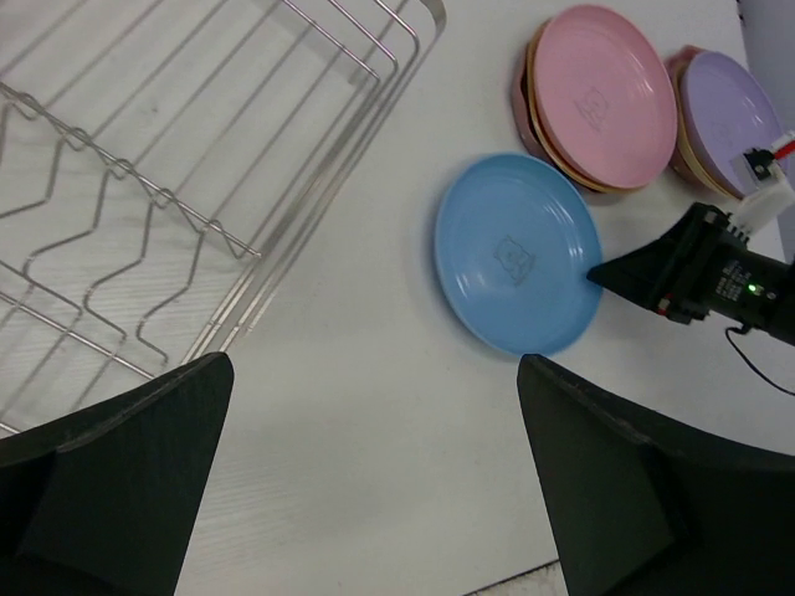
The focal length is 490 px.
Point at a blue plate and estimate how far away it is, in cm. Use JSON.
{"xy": [517, 247], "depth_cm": 47.4}
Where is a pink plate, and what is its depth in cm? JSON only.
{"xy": [603, 83], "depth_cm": 53.0}
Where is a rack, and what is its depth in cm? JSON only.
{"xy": [246, 104], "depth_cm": 38.0}
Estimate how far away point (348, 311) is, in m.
0.397
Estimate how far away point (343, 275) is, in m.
0.399
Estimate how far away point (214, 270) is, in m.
0.356
